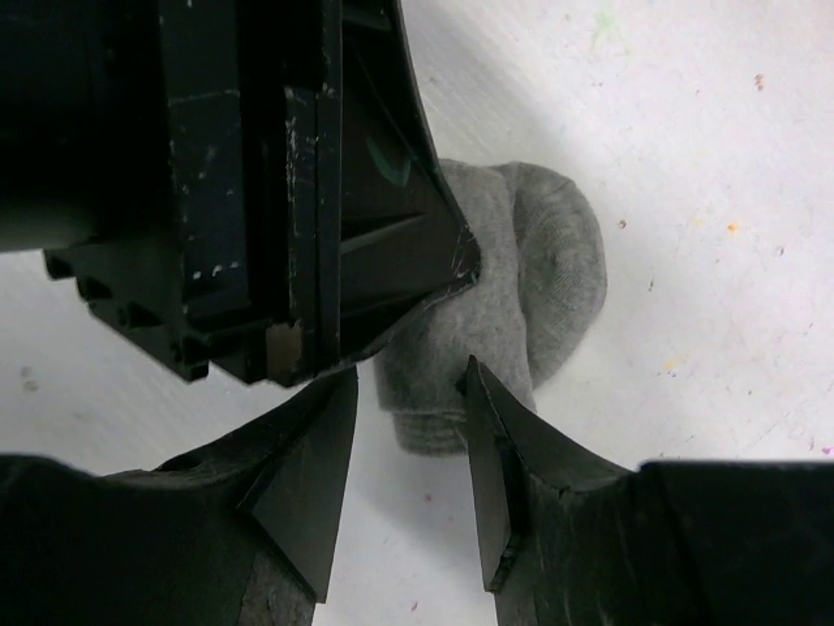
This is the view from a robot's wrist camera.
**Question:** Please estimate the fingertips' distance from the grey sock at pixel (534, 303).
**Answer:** 5 centimetres

